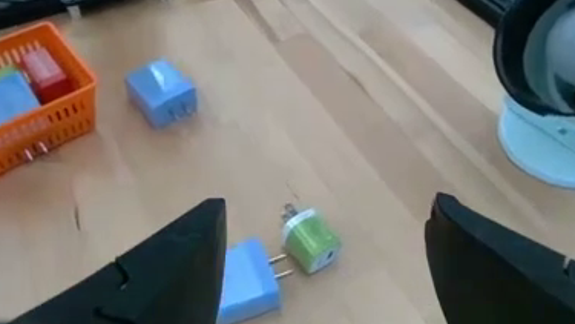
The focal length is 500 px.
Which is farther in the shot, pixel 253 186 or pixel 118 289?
pixel 253 186

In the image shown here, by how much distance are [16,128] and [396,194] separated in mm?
313

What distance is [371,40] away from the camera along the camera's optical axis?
21.49 inches

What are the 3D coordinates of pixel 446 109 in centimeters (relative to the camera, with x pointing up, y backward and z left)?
(5.1, -48.2, -15.4)

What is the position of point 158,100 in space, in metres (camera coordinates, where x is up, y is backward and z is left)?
(0.055, -0.444, 0.115)

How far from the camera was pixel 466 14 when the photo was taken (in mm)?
580

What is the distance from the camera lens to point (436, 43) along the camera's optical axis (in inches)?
21.41

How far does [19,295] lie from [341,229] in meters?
0.241

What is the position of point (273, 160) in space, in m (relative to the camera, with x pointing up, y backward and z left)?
(0.002, -0.440, 0.012)

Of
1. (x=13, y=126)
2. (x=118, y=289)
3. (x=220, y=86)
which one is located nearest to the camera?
(x=118, y=289)

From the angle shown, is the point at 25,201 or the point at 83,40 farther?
the point at 83,40

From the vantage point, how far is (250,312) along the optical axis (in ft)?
1.123

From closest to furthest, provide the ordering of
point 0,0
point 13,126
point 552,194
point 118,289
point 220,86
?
point 118,289, point 13,126, point 552,194, point 220,86, point 0,0

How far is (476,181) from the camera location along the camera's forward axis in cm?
43.0

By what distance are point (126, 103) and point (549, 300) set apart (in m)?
0.462

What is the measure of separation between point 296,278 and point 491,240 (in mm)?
298

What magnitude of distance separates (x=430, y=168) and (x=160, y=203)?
232 millimetres

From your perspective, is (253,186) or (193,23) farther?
(193,23)

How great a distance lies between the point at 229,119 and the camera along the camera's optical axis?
46.9cm

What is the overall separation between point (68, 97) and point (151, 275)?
37.4 centimetres

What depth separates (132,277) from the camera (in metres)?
0.070

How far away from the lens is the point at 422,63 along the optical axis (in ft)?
1.717

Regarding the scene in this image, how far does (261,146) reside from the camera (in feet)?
1.471
